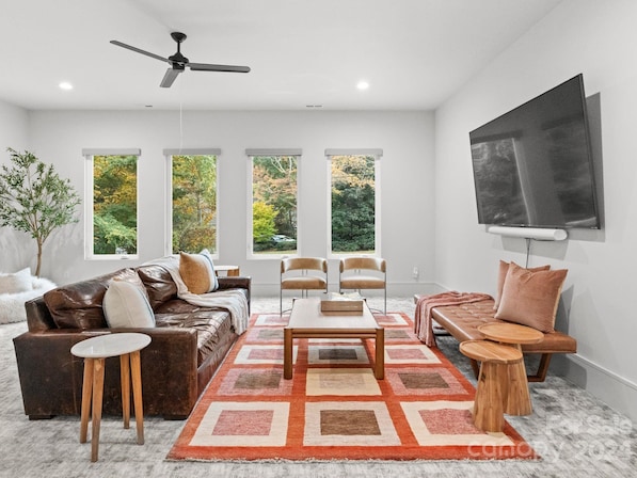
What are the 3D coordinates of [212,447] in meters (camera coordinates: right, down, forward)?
(-0.55, 1.09, 2.21)

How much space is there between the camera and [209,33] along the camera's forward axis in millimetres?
3921

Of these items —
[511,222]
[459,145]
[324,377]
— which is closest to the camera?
[324,377]

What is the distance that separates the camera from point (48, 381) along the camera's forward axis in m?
2.51

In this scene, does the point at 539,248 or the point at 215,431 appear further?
the point at 539,248

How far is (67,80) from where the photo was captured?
204 inches

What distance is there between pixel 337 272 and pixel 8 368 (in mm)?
4333

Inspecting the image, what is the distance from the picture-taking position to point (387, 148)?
6690 mm

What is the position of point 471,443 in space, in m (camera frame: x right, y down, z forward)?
(0.81, 1.09, 2.26)

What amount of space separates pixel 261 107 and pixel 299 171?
3.67 ft

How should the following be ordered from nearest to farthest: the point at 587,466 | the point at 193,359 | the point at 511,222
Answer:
the point at 587,466
the point at 193,359
the point at 511,222

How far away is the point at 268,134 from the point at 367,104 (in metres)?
1.61

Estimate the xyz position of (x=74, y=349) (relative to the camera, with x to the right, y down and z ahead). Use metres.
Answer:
(-1.24, 0.56, 2.13)

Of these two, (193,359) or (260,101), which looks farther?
(260,101)

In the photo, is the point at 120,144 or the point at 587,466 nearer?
the point at 587,466

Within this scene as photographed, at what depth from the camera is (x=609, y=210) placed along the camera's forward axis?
2.84m

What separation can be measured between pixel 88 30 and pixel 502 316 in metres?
4.41

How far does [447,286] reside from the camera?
6.16 metres

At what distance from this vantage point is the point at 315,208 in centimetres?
670

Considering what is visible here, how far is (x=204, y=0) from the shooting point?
334cm

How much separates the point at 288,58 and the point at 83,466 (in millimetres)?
3999

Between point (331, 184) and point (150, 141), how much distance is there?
2.91 meters

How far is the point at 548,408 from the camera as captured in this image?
272cm
